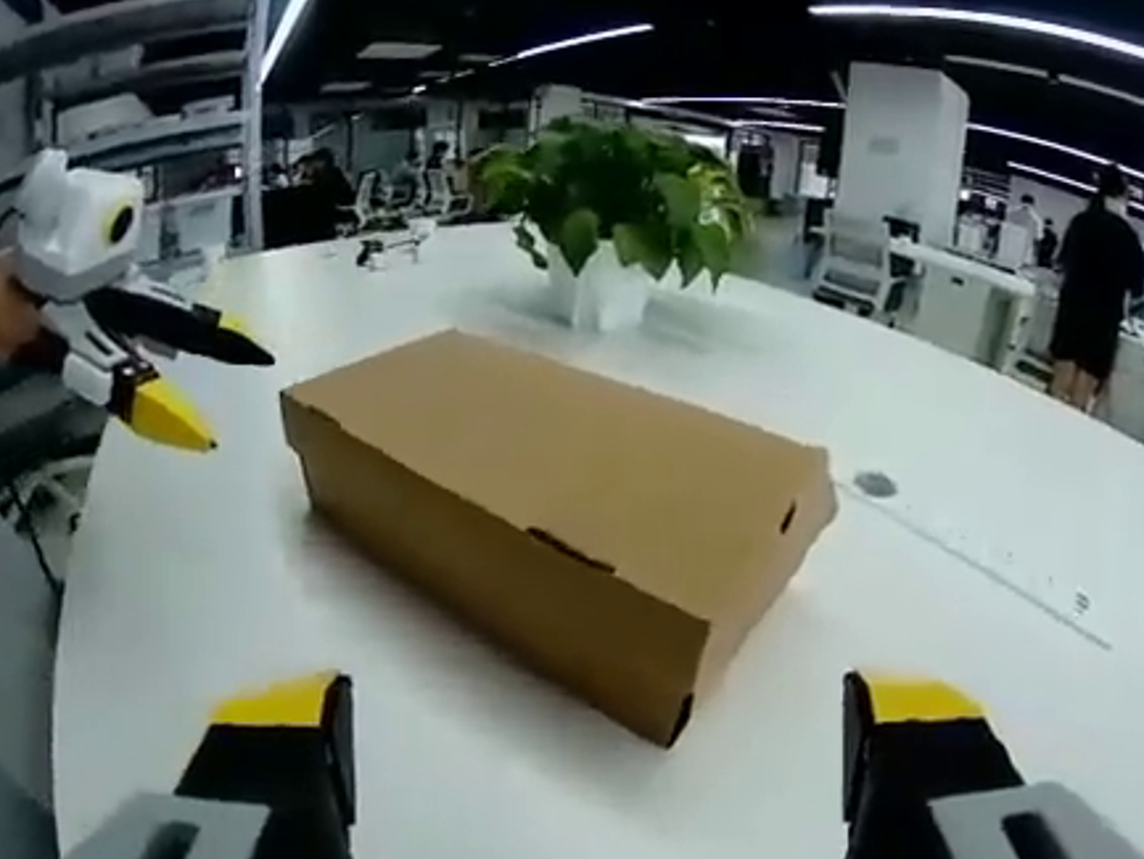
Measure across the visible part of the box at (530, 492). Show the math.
Real size ≈ 16.4 cm
Endpoints: (451, 612), (607, 379)
Size in the image = √((607 - 451)² + (612 - 379)²) = 280 px
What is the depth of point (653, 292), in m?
0.989
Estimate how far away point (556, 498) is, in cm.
23.6
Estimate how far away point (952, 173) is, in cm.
428.7
